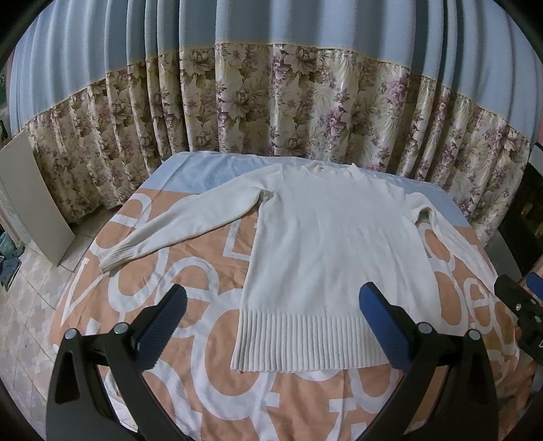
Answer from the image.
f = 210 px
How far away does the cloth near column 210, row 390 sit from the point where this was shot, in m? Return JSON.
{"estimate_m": 0.192}
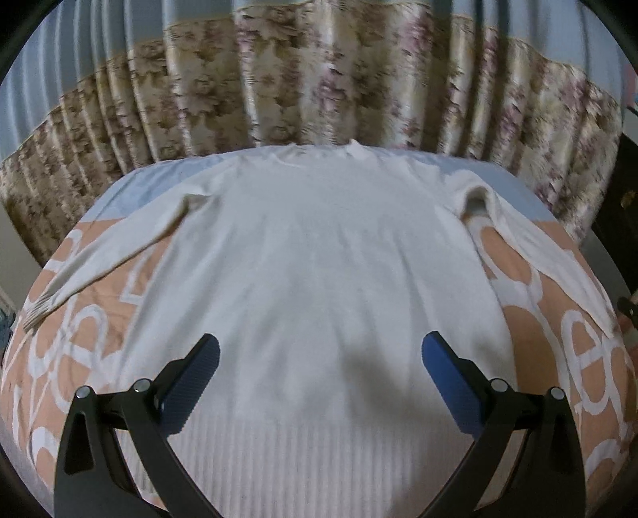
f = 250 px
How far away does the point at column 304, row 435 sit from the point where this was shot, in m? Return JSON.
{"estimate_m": 0.135}
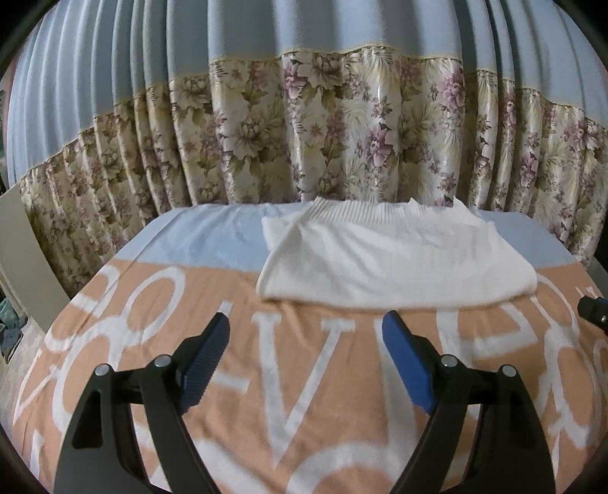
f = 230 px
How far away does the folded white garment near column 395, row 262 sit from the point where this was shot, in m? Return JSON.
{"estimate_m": 0.303}
